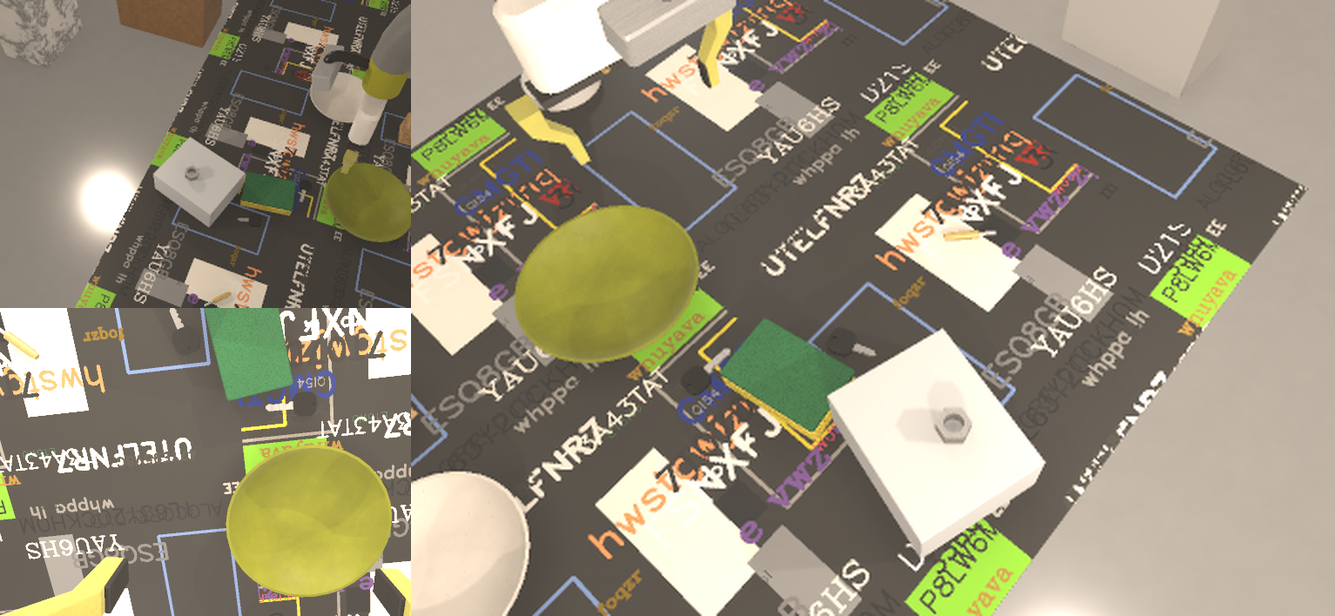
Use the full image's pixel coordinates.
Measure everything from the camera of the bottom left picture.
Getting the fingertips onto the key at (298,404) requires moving 2 inches right, 2 inches up and 10 inches forward.
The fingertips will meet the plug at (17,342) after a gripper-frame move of 9 inches left, 5 inches up and 10 inches forward.
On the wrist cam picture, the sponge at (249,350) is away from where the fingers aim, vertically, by 4 inches up.
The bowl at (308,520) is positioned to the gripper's right.
